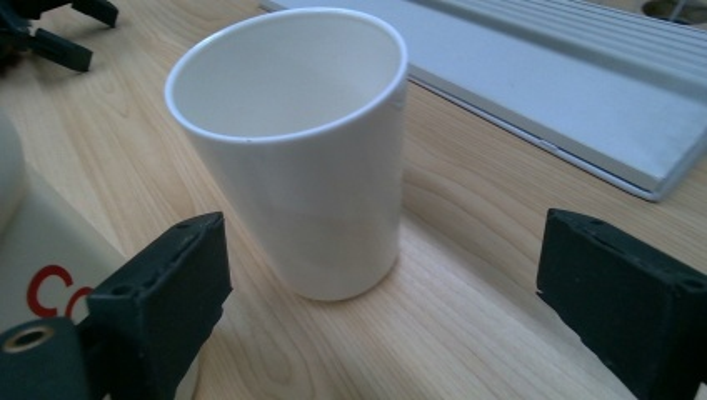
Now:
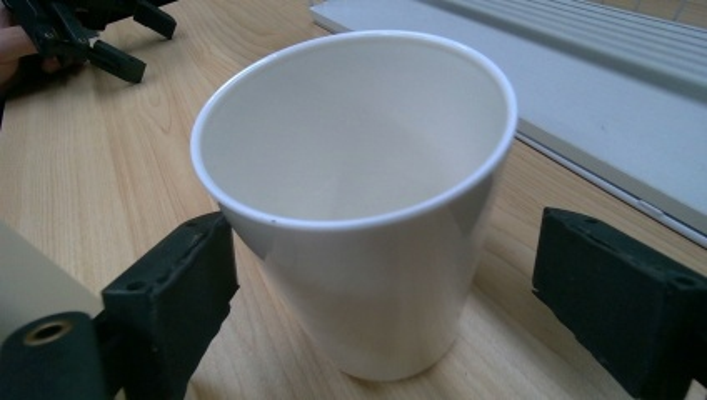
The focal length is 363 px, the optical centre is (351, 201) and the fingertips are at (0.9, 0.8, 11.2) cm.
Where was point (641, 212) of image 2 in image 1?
[541, 149]
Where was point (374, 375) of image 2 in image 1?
[336, 295]
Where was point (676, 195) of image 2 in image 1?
[569, 135]
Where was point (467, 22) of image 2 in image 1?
[394, 0]
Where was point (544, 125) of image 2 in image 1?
[460, 82]
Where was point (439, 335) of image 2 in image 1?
[383, 252]
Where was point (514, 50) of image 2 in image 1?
[435, 23]
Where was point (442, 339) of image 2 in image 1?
[386, 255]
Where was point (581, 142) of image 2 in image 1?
[491, 95]
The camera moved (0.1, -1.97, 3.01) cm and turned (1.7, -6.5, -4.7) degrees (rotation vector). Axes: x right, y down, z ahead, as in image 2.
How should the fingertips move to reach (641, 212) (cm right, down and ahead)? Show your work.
Same point in image 1: (541, 149)
Lens distortion: small
Corrected for the turn = (541, 149) rotated by (-1.7, 6.5, 4.7) degrees = (600, 175)
Disparity in x = 600 - 641 = -41 px
Pixels from centre = 600 - 351 = 249 px
Depth = (focal length * move right - pixels from centre * move ahead) / disparity = (363 * 0.1 - 249 * 3.01) / (-41) = (36.3 - 749.49) / (-41) = -713.19 / (-41) = 17.4 cm
Right of the camera = (x - centre x) * depth / focal length = (641 - 351) * 17.4 / 363 = 13.9 cm
Down from the camera = (y - centre y) * depth / focal length = (212 - 201) * 17.4 / 363 = 0.5 cm
Offset = (right, down, depth) - fingertips = (13.9, 0.5, 17.4) - (0.9, 0.8, 11.2) = (13.0, -0.3, 6.2) cm
Would the fingertips close on that exact spot? no
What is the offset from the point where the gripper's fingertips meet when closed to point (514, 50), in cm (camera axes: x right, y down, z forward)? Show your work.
Same point in image 1: (435, 23)
Lens distortion: small, but the parallax is too slight for a reliable depth
Depth ≈ 25.2 cm
Right of the camera = (x - centre x) * depth / focal length = (514 - 351) * 25.2 / 363 = 11.3 cm
Down from the camera = (y - centre y) * depth / focal length = (50 - 201) * 25.2 / 363 = -10.5 cm
Offset = (right, down, depth) - fingertips = (11.3, -10.5, 25.2) - (0.9, 0.8, 11.2) = (10.4, -11.3, 14.0) cm
Would the fingertips close on that exact spot? no
